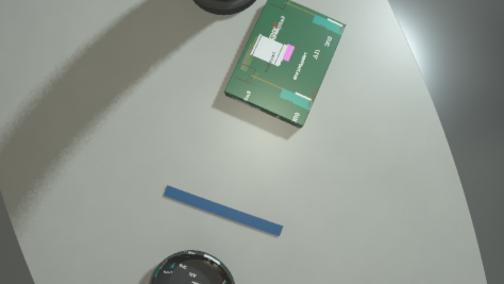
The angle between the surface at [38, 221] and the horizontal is 0°.
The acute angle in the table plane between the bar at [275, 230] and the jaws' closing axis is 19°.
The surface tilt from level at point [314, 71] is 0°.
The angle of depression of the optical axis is 87°.
